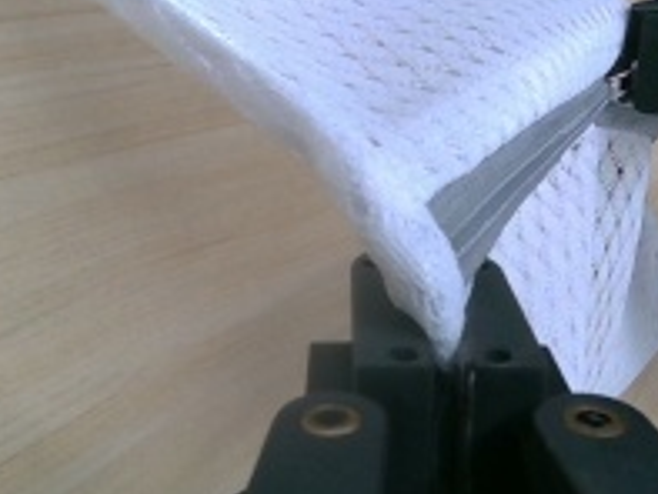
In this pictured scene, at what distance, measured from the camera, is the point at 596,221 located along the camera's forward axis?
18.1 centimetres

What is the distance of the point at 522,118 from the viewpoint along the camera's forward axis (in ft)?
0.441

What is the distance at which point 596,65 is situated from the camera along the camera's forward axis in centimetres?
16.0

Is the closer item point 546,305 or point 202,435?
point 202,435

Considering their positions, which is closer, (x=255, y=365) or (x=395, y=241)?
(x=395, y=241)

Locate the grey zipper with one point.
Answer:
[519, 178]

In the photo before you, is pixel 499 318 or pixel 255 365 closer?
pixel 499 318

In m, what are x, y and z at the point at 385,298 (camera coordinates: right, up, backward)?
(0.007, -0.007, -0.094)

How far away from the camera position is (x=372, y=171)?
0.297 feet

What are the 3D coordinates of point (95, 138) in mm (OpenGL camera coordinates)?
(-45, 21, -142)

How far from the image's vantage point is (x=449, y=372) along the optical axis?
0.085 meters

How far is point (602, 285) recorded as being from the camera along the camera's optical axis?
18.8cm

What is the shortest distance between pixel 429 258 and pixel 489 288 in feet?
0.044

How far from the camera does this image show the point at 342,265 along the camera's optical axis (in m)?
0.179

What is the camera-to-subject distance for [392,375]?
7.8cm

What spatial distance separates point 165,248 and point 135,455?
0.132ft
